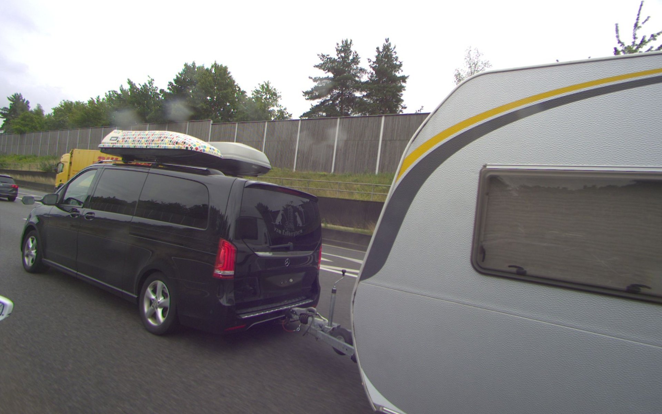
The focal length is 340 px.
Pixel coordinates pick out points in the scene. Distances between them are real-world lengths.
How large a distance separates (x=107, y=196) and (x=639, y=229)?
5439 millimetres

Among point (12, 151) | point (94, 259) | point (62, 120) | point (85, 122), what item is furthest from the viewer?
point (12, 151)

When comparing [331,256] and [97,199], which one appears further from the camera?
[97,199]

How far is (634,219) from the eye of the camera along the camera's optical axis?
1556 millimetres

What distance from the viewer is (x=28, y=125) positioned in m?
68.7

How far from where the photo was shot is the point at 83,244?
14.7ft

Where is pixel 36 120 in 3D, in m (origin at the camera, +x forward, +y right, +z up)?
(70.09, -61.03, 19.06)

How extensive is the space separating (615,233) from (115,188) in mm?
5265

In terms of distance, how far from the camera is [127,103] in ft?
145

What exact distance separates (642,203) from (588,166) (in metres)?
0.27

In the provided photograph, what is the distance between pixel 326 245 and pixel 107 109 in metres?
58.4

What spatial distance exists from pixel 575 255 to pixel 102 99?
234 ft

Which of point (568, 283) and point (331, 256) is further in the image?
point (331, 256)

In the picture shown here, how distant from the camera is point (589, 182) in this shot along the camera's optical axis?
168 centimetres

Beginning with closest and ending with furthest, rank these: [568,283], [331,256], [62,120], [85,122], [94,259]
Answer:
[568,283] < [331,256] < [94,259] < [85,122] < [62,120]

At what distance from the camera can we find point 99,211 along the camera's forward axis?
14.8 ft

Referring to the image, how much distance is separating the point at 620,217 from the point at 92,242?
5307 millimetres

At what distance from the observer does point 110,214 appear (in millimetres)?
4340

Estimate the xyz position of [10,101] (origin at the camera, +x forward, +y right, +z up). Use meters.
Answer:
(75.86, -71.86, 24.48)

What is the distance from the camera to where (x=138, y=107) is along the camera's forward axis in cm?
4577

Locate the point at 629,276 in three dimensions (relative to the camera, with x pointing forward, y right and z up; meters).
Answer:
(1.56, 1.36, -0.26)

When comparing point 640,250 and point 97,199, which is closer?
point 640,250

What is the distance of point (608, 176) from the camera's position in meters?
1.63
